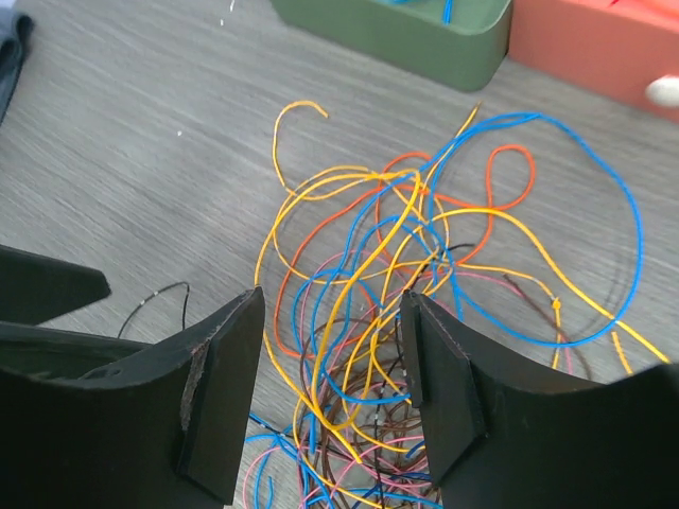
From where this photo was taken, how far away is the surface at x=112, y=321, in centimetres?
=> 31.0 centimetres
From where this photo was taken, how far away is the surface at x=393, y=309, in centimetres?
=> 25.9 centimetres
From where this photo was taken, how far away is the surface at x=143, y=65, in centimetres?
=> 35.6 centimetres
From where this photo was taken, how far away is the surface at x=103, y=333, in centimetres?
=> 31.0 centimetres
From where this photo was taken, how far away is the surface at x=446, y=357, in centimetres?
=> 9.8 centimetres
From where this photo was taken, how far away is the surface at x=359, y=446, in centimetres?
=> 24.3 centimetres
